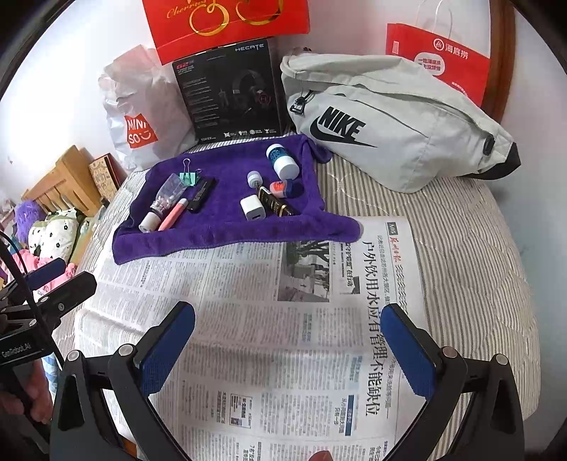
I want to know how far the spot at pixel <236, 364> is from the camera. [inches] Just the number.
7.7

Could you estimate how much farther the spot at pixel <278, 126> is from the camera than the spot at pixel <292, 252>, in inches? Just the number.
6.2

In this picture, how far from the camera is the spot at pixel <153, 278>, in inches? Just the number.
11.1

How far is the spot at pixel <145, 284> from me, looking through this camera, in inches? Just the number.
10.8

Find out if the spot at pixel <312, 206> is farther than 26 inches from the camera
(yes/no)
no

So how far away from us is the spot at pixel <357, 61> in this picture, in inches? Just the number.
9.8

